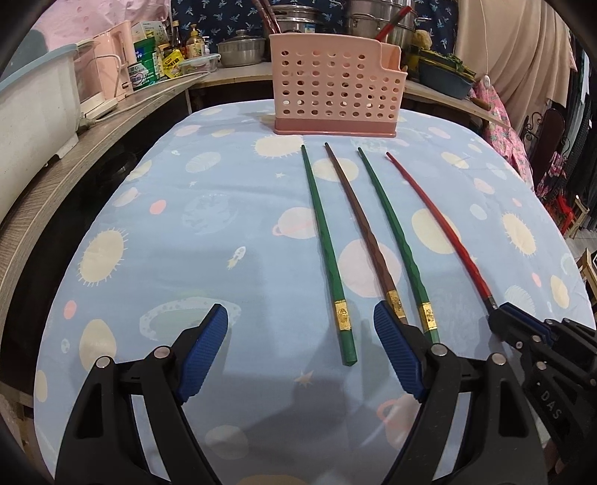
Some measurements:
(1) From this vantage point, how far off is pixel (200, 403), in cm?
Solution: roughly 9.8 centimeters
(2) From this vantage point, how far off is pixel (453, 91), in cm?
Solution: roughly 54.8 centimeters
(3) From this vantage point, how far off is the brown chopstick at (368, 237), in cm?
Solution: roughly 17.2 centimeters
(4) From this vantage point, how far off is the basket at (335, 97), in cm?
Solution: roughly 25.6 centimeters
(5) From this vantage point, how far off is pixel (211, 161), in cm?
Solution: roughly 25.0 centimeters
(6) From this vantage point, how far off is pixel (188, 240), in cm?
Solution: roughly 17.3 centimeters
